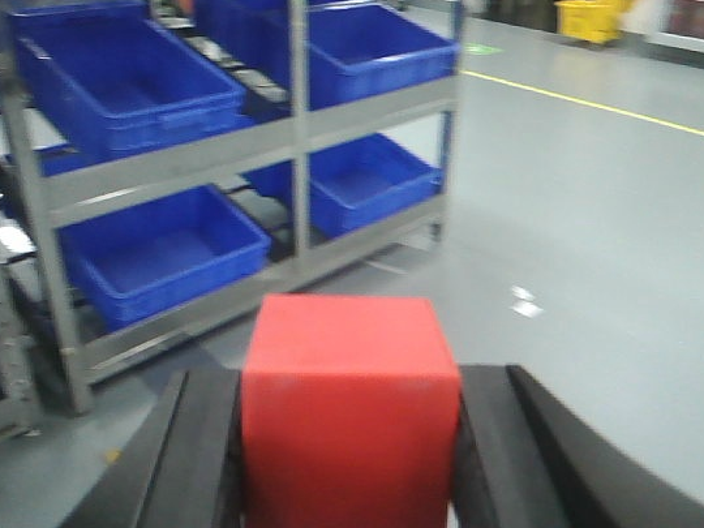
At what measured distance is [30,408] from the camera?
1.40 m

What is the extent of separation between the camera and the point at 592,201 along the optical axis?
2.45 m

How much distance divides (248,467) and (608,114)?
3.57 metres

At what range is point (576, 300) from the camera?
1.89 m

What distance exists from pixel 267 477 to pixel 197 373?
20mm

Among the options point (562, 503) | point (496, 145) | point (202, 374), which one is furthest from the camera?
point (496, 145)

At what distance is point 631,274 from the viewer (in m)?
2.02

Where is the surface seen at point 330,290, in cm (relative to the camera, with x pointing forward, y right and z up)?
(191.1, -6.3, -7.7)

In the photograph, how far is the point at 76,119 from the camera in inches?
52.15

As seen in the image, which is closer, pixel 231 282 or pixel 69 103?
pixel 69 103

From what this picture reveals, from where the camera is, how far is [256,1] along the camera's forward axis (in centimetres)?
173.5

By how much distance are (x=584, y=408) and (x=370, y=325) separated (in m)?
1.55

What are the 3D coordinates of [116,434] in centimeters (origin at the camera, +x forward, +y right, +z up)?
(142.7, -51.2, -37.2)

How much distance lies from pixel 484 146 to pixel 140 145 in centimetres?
195.5

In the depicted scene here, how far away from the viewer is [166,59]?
1.56 metres

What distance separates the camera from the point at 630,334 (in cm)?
176.0

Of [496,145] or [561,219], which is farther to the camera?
[496,145]

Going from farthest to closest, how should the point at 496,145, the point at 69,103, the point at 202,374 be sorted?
the point at 496,145 > the point at 69,103 > the point at 202,374

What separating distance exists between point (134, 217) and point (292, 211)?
441mm

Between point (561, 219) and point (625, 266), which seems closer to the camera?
point (625, 266)

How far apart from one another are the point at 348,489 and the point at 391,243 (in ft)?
6.22

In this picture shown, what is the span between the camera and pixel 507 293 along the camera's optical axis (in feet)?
6.27

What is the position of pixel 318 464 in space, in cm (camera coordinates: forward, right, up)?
(10.0, -0.5, -3.1)
